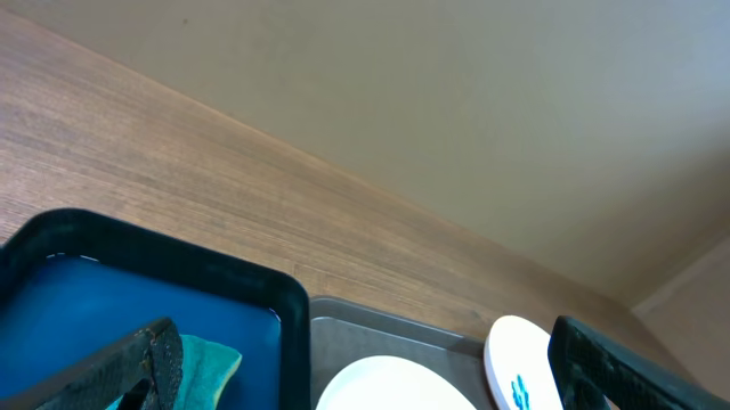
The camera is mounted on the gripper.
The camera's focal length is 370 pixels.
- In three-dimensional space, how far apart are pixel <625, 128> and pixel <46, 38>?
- 905 millimetres
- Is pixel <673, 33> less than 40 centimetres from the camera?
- No
